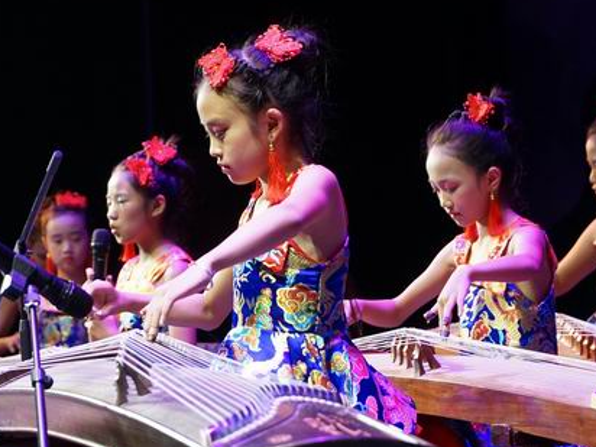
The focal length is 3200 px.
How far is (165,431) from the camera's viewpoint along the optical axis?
4.45 metres

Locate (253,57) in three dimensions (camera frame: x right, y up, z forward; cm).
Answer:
(-9, 34, 659)

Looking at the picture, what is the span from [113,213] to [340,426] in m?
6.75

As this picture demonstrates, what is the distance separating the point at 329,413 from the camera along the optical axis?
4553 mm

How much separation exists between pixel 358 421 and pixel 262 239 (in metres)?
1.39

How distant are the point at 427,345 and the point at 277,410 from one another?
10.2ft

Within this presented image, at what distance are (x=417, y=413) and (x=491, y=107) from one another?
1.50 metres

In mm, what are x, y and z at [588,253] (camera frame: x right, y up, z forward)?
(993, -104, 10985)

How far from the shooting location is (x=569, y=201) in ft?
55.0

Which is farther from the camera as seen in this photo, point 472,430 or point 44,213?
point 44,213

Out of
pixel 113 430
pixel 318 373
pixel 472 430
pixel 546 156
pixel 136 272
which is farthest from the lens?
pixel 546 156

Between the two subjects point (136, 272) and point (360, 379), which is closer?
point (360, 379)

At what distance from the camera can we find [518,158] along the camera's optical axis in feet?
30.0

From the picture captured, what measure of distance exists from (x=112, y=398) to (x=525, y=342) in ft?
12.2

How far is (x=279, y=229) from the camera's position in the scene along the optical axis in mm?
5893

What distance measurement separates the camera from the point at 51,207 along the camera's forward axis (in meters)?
13.8

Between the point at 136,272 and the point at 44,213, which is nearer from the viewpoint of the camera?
the point at 136,272

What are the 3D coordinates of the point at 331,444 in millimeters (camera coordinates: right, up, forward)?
(45, -290, 4185)

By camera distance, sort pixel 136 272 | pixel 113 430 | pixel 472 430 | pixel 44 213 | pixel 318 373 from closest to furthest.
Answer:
pixel 113 430, pixel 318 373, pixel 472 430, pixel 136 272, pixel 44 213

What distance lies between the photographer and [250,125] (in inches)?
259

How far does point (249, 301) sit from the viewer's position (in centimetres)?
647

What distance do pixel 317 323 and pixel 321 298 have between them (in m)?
0.05

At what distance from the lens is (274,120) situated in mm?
6578
